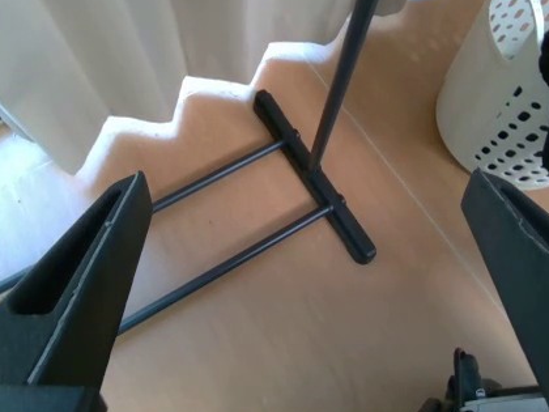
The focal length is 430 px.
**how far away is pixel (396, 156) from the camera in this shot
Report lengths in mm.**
889 millimeters

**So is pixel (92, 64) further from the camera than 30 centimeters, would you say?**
Yes

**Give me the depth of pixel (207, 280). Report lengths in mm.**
763 millimeters

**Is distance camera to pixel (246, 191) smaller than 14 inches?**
No

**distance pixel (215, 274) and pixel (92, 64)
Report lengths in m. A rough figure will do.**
0.40 meters

